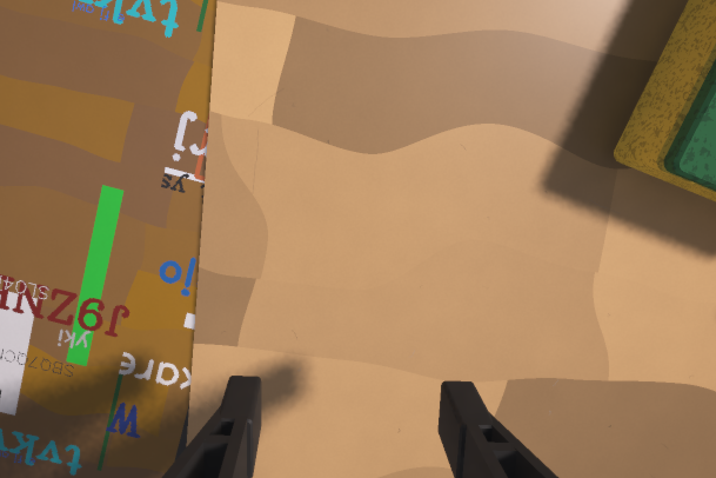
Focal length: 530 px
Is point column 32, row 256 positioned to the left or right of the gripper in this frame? Left
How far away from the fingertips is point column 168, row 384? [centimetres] ~8.5 cm
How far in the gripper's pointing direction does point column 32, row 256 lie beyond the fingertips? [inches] ~2.0 in
